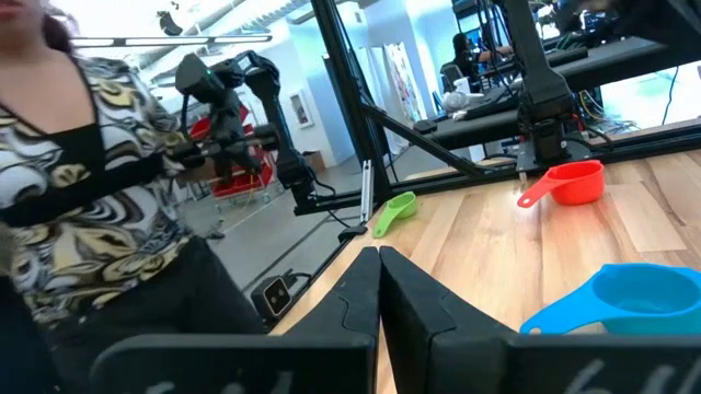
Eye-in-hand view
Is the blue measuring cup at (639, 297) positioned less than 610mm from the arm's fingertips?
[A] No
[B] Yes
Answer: B
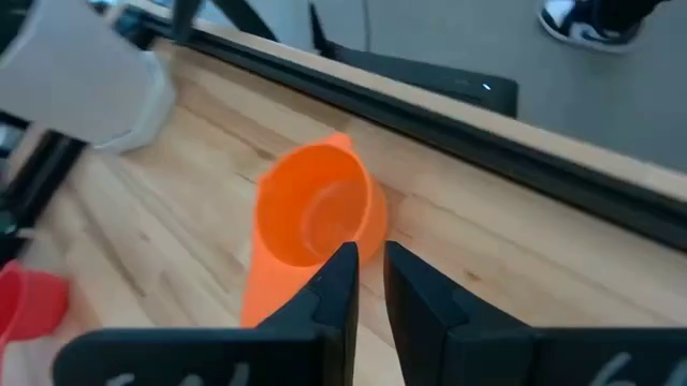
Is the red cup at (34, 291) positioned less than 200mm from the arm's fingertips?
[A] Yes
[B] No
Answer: B
